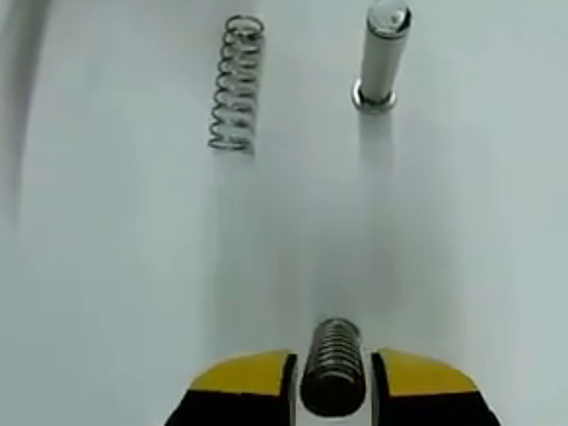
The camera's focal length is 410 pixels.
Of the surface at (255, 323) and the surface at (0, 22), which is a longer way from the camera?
the surface at (0, 22)

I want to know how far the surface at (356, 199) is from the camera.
about 14.4 cm

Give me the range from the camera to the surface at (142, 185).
about 15.6 cm

